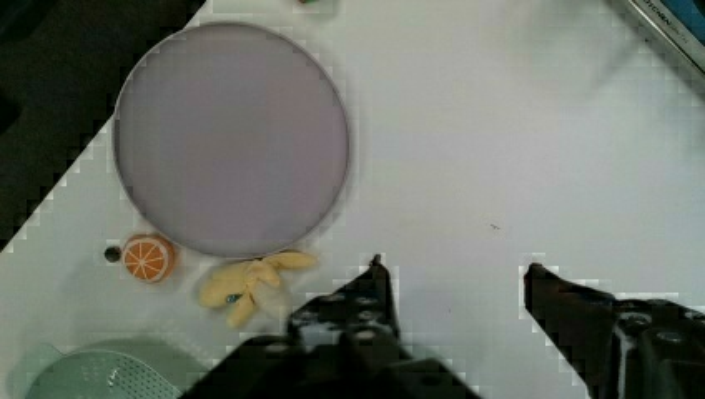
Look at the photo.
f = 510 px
<question>Which object lies further away from the lens, pixel column 305, row 258 or pixel column 253, row 369?</question>
<answer>pixel column 305, row 258</answer>
<question>Depth to the yellow toy located at column 250, row 281, please. Report lengths in centimeters.</question>
<answer>roughly 49.9 cm</answer>
<question>Compare the depth of pixel column 394, row 378 and pixel column 366, row 258. Which is farther?</question>
<answer>pixel column 366, row 258</answer>
<question>Report the depth value at pixel column 616, row 359. Report lengths in centimeters.</question>
<answer>roughly 12.5 cm</answer>
<question>Given pixel column 597, row 320 and pixel column 374, row 338, return the one closer to the camera.</question>
<answer>pixel column 374, row 338</answer>
